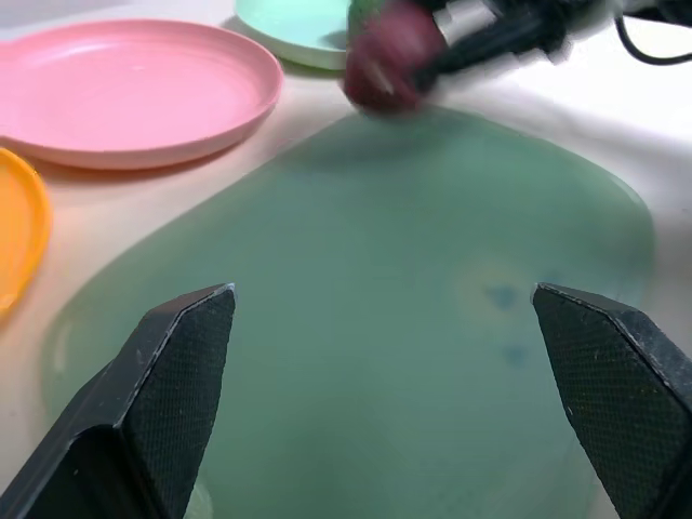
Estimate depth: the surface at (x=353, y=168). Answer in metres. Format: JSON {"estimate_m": 0.269}
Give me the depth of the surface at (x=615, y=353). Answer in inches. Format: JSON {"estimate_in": 2.8}
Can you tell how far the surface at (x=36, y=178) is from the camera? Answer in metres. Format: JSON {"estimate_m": 0.213}
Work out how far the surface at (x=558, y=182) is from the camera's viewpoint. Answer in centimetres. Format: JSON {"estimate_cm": 27.6}
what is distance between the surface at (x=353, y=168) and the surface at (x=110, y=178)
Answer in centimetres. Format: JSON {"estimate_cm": 14.4}
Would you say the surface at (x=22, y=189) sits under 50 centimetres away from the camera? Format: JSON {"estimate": true}
